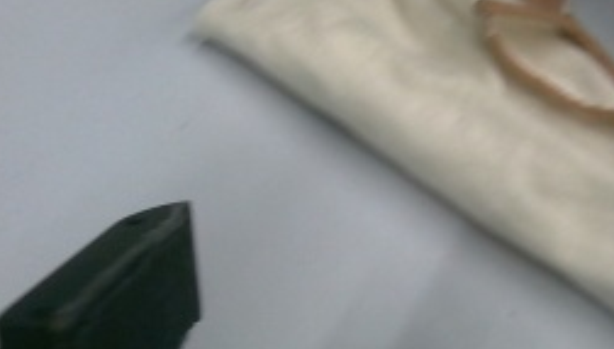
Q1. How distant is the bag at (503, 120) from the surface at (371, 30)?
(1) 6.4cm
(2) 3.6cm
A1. (1)

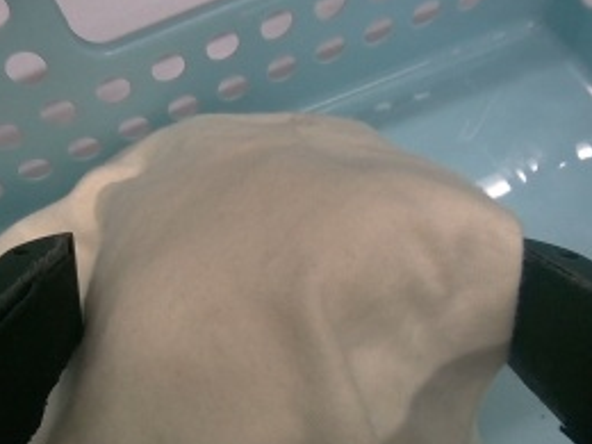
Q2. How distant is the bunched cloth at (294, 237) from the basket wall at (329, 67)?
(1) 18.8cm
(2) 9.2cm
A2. (2)

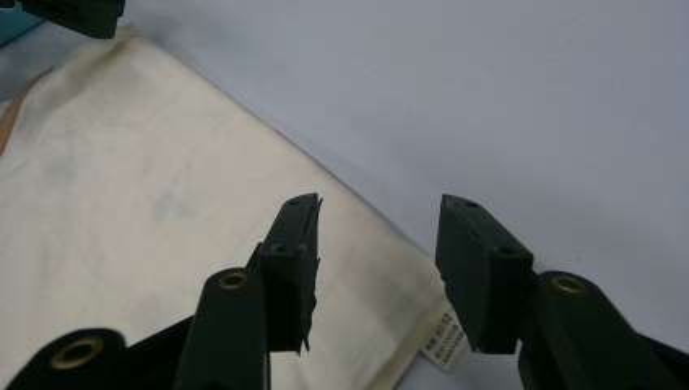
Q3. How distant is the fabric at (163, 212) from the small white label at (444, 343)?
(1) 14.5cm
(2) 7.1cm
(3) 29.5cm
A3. (1)

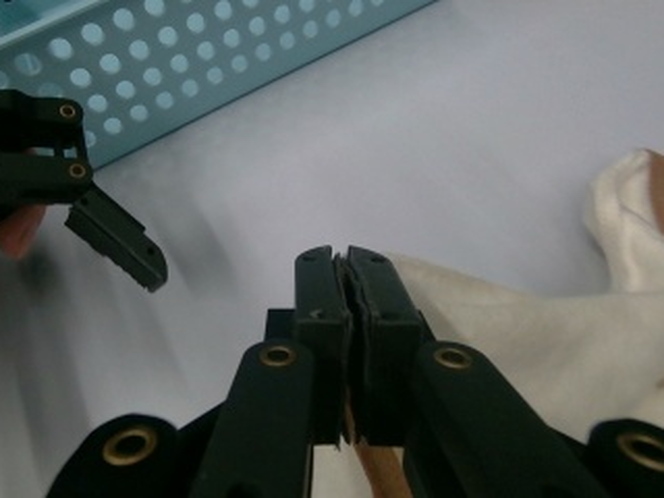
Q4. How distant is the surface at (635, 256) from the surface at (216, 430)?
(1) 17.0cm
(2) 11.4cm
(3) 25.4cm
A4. (1)

